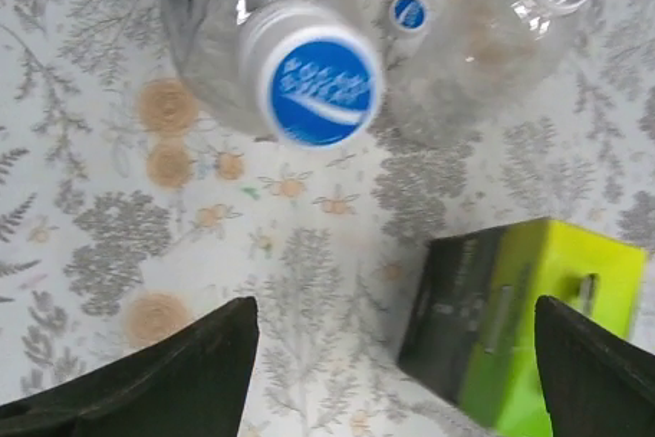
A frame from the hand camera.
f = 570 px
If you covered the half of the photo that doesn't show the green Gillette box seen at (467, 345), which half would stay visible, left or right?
Right
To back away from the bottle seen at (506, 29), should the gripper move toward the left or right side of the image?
Left
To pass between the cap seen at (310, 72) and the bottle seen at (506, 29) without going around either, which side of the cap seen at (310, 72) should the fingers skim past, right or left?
Right
